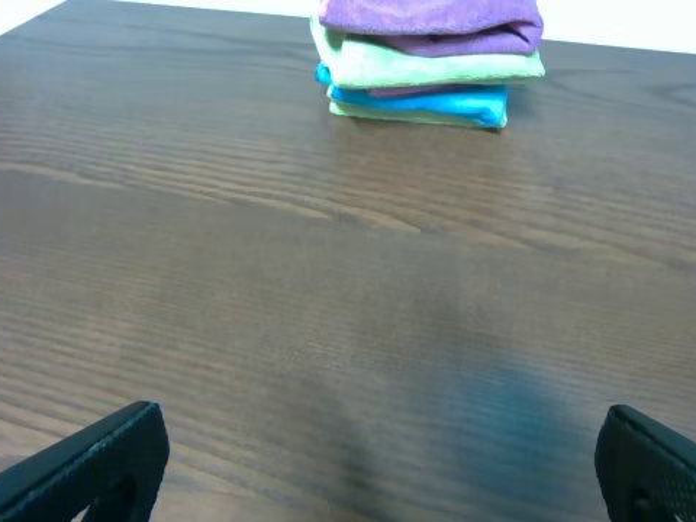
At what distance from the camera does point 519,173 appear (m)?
Approximately 0.357 m
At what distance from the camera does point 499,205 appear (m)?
Approximately 0.332 m
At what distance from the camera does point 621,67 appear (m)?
Approximately 0.472 m
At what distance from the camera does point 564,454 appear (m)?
Approximately 0.212 m
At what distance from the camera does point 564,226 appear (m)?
Approximately 0.315 m
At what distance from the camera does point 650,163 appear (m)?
Approximately 0.360 m
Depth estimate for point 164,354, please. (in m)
Approximately 0.258 m
